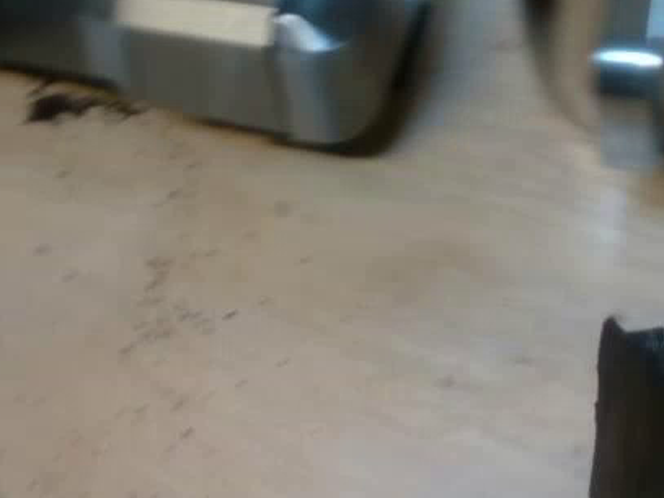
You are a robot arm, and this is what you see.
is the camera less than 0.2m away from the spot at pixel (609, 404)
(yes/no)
Yes.

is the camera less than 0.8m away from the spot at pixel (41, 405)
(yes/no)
Yes.

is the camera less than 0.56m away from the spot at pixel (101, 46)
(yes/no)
Yes.

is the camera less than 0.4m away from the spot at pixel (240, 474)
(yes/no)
Yes.

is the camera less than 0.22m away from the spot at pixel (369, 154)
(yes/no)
No.

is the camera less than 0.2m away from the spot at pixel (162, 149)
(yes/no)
No.

